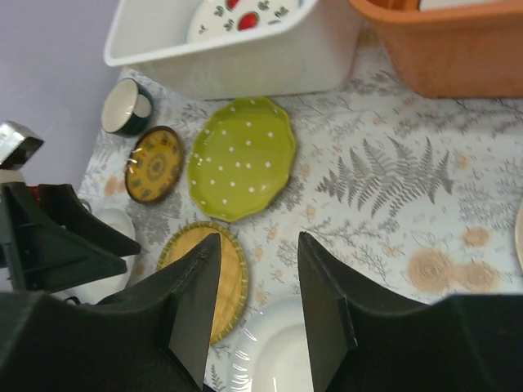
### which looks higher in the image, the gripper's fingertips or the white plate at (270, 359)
the gripper's fingertips

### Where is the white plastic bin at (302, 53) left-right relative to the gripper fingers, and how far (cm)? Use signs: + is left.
-4.4

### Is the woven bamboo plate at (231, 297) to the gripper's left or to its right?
left

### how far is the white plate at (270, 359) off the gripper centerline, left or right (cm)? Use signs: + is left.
-1.1

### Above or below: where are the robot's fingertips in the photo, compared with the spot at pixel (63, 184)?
below

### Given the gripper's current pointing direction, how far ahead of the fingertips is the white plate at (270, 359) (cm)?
1.7

